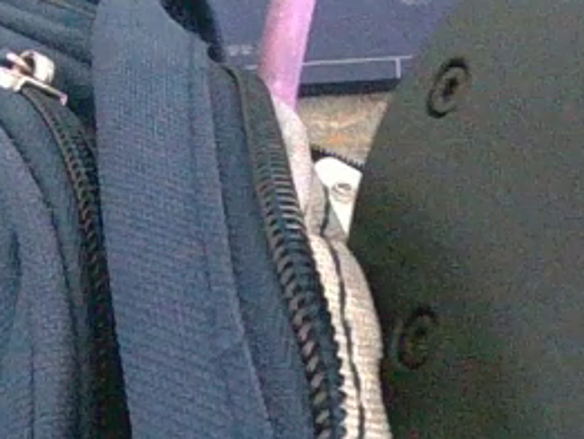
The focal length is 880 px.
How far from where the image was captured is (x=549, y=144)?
8.3 cm

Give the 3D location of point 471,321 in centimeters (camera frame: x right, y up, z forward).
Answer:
(1.7, -1.0, 8.6)

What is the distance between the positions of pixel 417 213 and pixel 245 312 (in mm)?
26

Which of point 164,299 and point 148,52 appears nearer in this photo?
point 164,299

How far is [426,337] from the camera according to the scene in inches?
3.57

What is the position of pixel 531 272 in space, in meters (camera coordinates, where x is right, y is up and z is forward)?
(0.021, -0.005, 0.080)

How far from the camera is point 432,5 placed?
1.181ft

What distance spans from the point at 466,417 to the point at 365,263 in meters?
0.03

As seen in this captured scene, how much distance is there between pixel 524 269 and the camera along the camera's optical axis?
8.1 cm

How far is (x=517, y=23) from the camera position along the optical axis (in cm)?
9.2

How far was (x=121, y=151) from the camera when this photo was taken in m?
0.09

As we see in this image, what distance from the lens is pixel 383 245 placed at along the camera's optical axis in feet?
0.33

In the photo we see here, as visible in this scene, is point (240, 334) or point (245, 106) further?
point (245, 106)

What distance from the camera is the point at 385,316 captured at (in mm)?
97

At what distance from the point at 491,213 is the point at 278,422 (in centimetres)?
3.0

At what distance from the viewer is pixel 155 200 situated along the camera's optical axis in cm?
8.9

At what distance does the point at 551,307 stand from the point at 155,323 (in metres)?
0.04

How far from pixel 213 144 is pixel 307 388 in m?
0.03

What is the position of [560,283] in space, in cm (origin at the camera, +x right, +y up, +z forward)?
(2.3, -0.6, 7.7)
